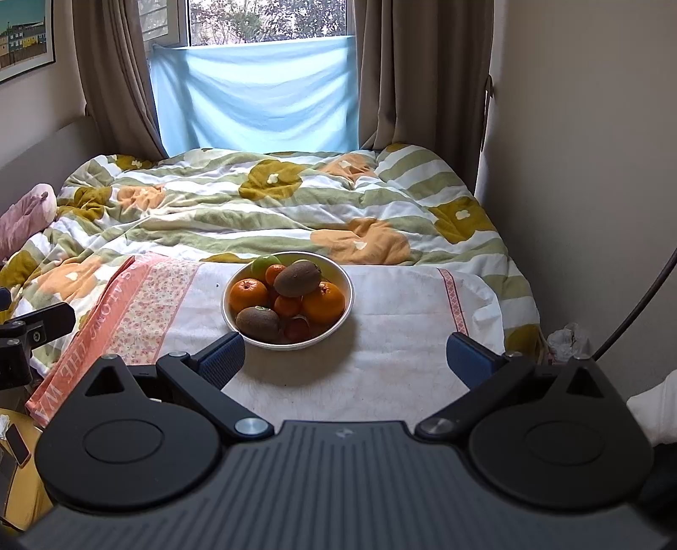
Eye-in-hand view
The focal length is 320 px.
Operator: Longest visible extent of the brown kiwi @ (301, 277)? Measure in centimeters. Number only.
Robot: 6.5
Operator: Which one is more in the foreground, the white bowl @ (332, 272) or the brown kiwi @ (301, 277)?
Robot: brown kiwi
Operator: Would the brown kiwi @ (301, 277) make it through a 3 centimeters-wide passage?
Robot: no
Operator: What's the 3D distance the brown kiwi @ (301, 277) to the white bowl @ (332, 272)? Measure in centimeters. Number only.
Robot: 10.5
